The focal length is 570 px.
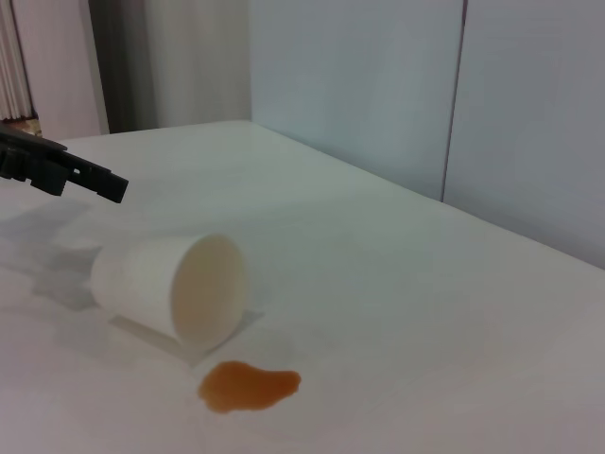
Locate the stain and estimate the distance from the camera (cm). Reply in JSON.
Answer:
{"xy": [249, 387], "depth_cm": 33.7}

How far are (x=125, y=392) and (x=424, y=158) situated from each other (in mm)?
440

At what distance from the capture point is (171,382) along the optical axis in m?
0.339

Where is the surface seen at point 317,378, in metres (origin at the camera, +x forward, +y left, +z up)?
(0.347, -0.005, -0.091)

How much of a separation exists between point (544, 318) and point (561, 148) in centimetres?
17.9

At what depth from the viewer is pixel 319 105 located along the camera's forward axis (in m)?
0.798

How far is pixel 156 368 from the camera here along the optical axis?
351 millimetres

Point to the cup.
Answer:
[171, 289]

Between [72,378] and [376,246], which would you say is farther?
[376,246]

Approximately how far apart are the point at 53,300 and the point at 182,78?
111.2cm

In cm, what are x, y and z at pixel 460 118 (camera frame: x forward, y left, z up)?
(60.3, -15.9, 11.5)

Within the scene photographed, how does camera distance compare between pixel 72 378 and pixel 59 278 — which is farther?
pixel 59 278

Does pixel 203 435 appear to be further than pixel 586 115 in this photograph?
No

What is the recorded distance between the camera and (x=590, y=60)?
0.480m

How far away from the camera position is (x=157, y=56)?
1.537 meters

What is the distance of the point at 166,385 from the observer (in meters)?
0.337

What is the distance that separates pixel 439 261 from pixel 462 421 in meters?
0.198

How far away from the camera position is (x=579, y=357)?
37.7cm

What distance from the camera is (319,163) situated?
75.7 centimetres
